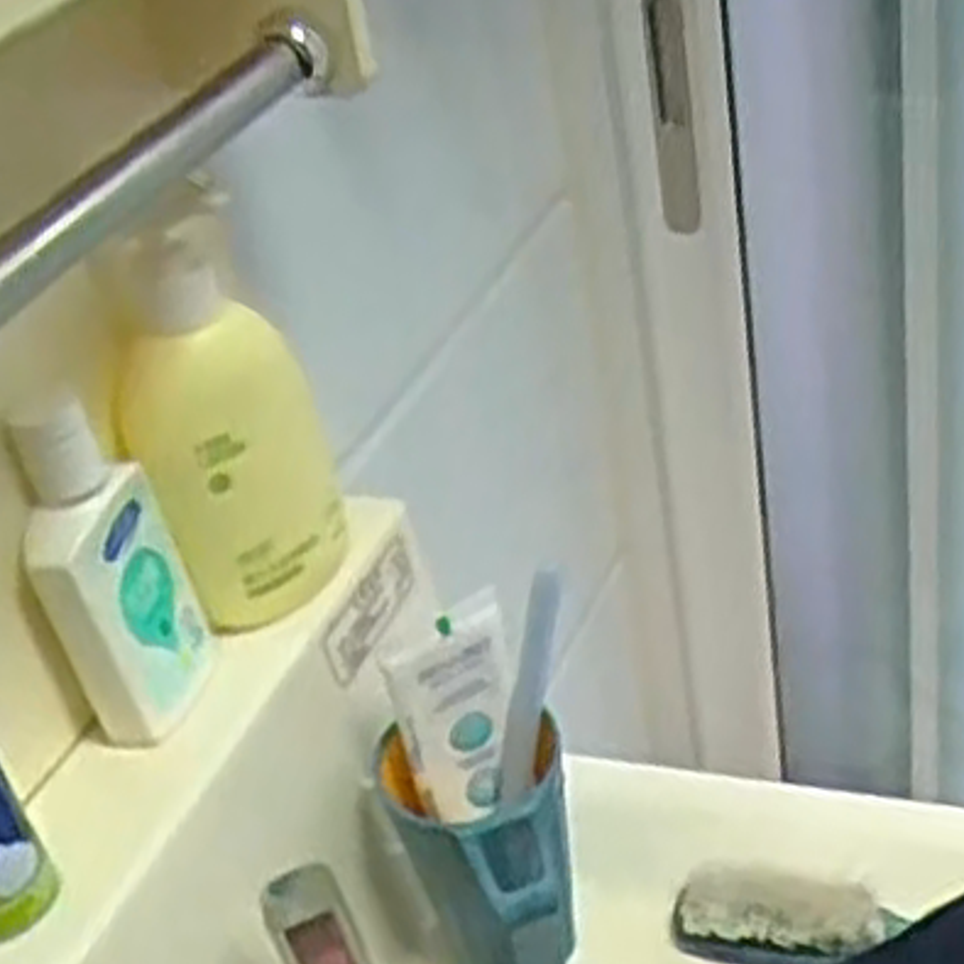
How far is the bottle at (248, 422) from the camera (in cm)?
58.9
